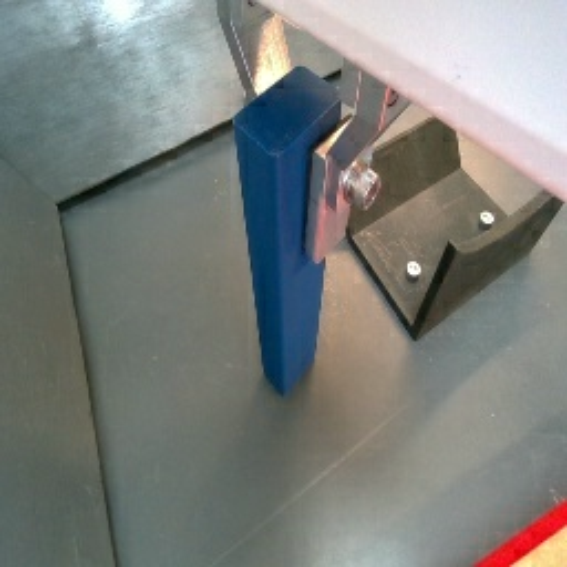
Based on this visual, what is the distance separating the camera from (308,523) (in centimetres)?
19.5

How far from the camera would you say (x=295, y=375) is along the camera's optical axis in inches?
8.81

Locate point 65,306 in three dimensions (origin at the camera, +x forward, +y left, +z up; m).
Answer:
(0.247, 0.152, -0.011)

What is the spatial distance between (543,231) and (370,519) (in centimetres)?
20.2

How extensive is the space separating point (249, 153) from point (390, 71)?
60 mm

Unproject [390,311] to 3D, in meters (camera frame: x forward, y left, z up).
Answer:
(0.252, -0.083, -0.014)

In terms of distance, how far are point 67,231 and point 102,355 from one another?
4.16 inches

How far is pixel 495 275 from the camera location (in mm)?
253

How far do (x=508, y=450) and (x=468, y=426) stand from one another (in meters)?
0.02

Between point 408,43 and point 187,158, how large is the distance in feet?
0.95

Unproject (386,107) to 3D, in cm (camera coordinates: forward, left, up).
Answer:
(9.9, -3.1, 3.8)

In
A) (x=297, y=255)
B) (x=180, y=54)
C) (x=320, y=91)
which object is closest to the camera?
(x=320, y=91)

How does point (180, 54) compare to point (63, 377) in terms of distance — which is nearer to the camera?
point (63, 377)

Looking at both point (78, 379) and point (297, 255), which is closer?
point (297, 255)

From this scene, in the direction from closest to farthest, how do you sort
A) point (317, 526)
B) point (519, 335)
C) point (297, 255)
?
point (297, 255)
point (317, 526)
point (519, 335)

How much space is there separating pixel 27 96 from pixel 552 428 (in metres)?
0.43

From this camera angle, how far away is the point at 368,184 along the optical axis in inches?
4.54

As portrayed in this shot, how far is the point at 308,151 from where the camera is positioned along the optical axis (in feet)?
0.40

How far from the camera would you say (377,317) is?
0.25 metres

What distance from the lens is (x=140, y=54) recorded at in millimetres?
309

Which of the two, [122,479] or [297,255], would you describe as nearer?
[297,255]

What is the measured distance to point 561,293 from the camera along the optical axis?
9.99 inches

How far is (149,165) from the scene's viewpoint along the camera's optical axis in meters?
0.33
